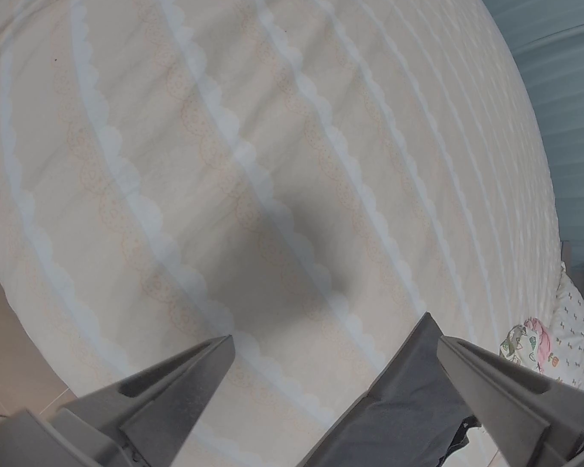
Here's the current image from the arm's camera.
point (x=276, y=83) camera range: 0.159 metres.
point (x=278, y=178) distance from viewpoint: 0.162 metres.
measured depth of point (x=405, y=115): 0.209 metres.
